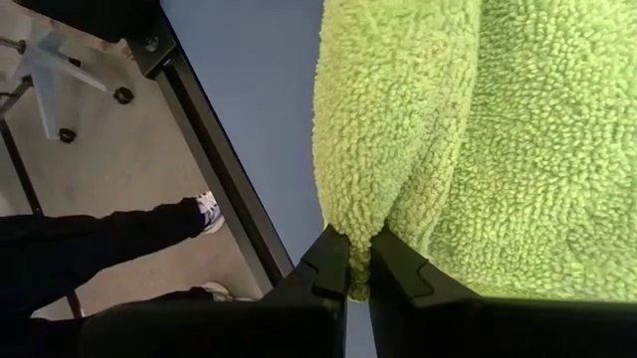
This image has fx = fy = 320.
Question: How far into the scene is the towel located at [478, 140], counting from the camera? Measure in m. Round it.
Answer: ~0.10 m.

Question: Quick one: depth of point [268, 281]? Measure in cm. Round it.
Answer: ~15 cm.

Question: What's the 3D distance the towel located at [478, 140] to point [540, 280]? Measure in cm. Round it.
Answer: ~5 cm.

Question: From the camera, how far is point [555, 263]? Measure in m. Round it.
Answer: ~0.10 m.

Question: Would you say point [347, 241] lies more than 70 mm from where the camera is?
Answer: Yes.

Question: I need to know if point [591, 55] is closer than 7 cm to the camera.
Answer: No.

